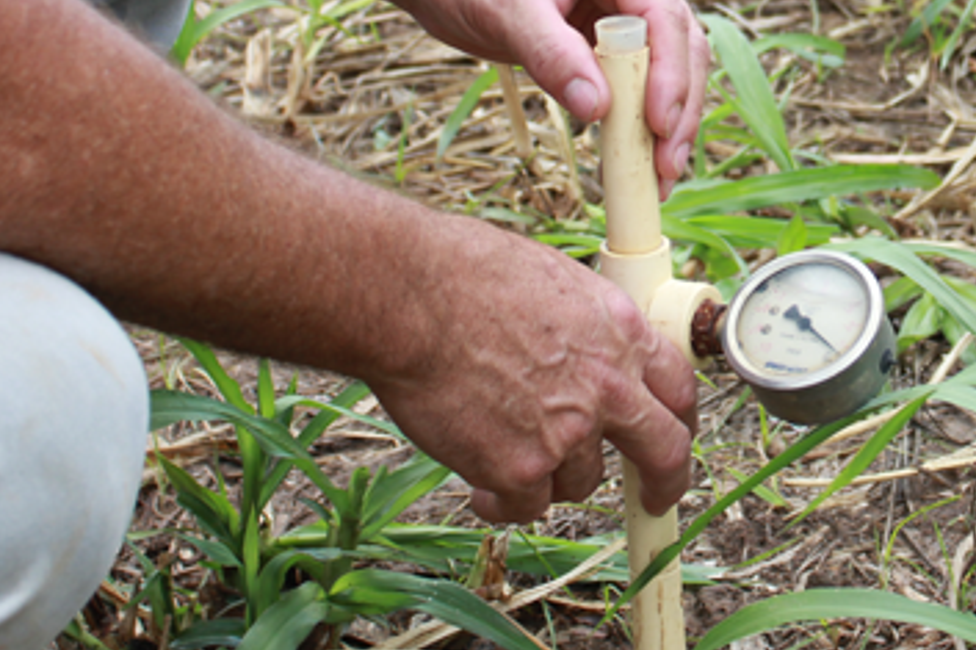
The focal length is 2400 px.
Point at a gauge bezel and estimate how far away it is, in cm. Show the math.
Position in the image: (833, 374)
Edges: (805, 421), (830, 250)
Apparent span = √((830 − 805)² + (421 − 250)²) = 173 px
True span ≈ 6.0 cm
Distance from the camera = focal length × true span / apparent span = 2400 × 6.0 / 173 = 83.2 cm
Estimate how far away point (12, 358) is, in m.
0.750
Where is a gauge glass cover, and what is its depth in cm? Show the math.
Position in the image: (805, 319)
Edges: (742, 352), (869, 286)
Apparent span = √((869 − 742)² + (352 − 286)²) = 143 px
True span ≈ 5.1 cm
Distance from the camera = focal length × true span / apparent span = 2400 × 5.1 / 143 = 85.6 cm
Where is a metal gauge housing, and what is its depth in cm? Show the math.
Position in the image: (811, 336)
Edges: (811, 250), (811, 421)
Apparent span = 421 − 250 = 171 px
True span ≈ 6.0 cm
Distance from the camera = focal length × true span / apparent span = 2400 × 6.0 / 171 = 84.2 cm
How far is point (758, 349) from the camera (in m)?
0.844
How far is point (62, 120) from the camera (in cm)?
75.6
